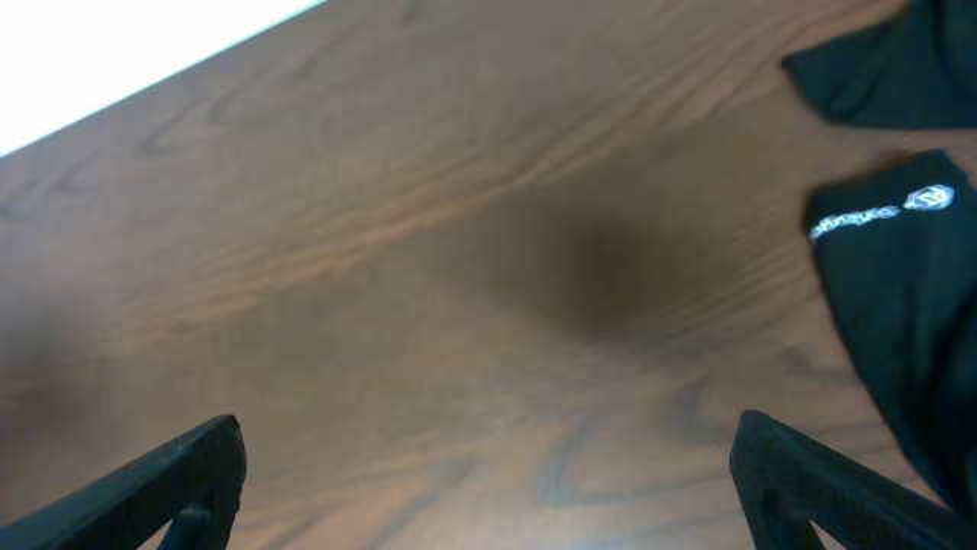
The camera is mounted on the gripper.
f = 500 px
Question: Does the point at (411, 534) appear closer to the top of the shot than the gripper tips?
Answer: No.

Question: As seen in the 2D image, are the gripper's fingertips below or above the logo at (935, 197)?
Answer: Below.

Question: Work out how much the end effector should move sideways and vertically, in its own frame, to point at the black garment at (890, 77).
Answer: Right 28.0 cm; up 5.3 cm.

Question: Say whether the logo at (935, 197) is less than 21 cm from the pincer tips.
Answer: No.

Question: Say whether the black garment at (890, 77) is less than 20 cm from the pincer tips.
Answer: No.

